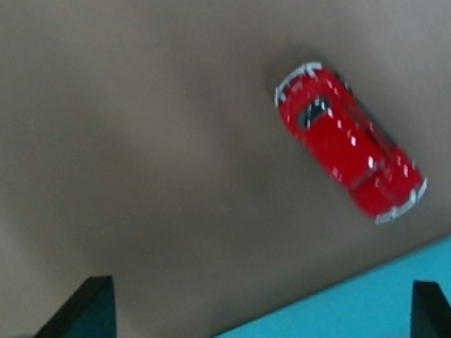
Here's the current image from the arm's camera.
which way in the cam pic up or down so the jaws face the car @ (322,114)
up
The car @ (322,114): left or right of the hand?
right
What is the forward (approach-axis) distance from the jaw tips to the car @ (322,114)? No need to be exact. Say it as you would aloud.
fifteen centimetres
